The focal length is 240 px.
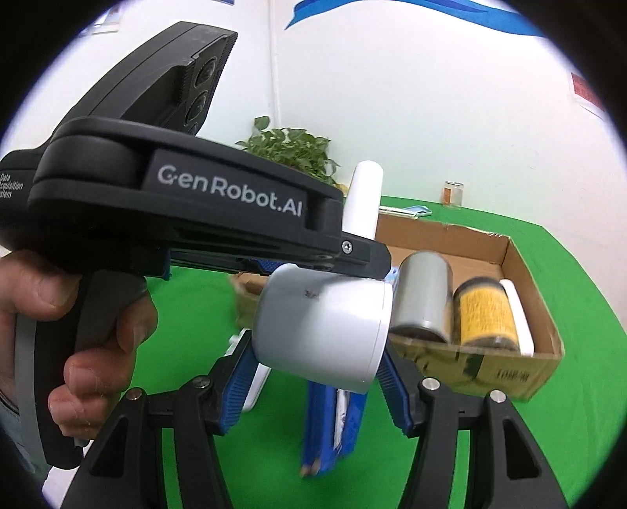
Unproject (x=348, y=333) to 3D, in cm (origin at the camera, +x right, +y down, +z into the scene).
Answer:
(1.4, 2.5, 9.7)

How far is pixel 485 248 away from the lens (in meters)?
0.432

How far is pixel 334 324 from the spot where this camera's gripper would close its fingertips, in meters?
0.034

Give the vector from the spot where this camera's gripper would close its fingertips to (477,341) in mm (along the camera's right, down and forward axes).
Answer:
(156, 31, 60)

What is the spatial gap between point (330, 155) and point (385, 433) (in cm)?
115.1

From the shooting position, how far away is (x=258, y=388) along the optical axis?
25.8cm

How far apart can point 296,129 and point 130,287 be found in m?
1.101

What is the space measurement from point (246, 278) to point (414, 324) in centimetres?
23.6

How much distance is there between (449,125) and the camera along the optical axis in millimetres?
764

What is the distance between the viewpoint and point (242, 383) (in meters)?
0.087

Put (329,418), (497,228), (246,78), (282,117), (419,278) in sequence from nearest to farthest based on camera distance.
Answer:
(329,418), (419,278), (497,228), (246,78), (282,117)

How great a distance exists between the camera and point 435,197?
94.6 centimetres

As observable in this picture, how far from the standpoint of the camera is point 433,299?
251 millimetres

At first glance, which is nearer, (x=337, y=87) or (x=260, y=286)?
(x=260, y=286)

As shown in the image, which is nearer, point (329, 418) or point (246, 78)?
point (329, 418)

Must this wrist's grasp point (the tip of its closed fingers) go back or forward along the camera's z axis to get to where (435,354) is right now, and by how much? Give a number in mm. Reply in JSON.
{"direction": "forward", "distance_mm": 77}

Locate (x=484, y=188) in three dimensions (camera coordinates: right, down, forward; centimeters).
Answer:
(73.1, -35.7, 81.3)

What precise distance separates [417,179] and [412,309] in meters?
0.911

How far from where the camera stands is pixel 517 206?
0.759 m

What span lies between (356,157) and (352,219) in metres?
1.028

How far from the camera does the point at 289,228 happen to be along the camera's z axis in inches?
2.26

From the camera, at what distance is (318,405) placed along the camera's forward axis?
19.8 centimetres

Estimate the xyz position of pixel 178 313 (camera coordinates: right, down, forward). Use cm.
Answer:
(-24.9, 7.7, 38.9)

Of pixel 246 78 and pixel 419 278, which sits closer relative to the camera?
pixel 419 278

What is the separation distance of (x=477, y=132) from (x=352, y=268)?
3.518 feet

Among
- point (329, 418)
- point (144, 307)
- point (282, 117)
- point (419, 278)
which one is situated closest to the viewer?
point (144, 307)

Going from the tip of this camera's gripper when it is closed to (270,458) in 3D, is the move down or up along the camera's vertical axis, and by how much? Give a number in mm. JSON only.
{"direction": "down", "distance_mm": 146}
